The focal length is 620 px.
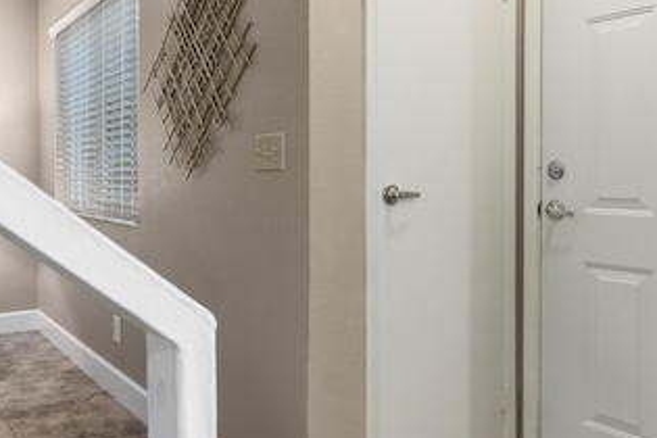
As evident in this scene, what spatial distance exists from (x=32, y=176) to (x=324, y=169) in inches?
125

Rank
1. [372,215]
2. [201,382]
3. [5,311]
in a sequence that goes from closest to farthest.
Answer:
[201,382], [372,215], [5,311]

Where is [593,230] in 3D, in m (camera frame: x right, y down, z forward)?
(0.82, 0.03, 1.98)

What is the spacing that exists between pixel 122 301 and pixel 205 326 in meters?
0.08

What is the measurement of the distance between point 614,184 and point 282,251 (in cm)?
103

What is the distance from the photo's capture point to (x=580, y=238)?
2015 mm

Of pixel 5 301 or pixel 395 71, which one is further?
pixel 5 301

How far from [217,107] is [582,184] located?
1.20 metres

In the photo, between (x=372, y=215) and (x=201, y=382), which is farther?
(x=372, y=215)

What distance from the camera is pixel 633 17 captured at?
1849mm

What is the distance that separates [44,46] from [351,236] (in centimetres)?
311

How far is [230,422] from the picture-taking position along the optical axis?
205 cm

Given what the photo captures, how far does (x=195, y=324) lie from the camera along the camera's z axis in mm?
539

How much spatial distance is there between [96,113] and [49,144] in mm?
912

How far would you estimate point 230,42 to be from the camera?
6.42 feet

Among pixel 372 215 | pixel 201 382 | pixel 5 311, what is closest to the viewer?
pixel 201 382

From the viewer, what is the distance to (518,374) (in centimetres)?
217

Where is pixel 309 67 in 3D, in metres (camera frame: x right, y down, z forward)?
(-0.05, -0.41, 1.64)

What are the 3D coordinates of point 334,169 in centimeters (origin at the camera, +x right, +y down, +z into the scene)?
(1, -14, 170)

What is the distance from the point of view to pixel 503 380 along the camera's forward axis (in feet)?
7.02

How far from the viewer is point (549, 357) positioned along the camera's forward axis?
2115mm

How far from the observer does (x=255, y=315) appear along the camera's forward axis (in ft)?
6.24

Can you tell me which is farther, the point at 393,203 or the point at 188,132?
the point at 188,132
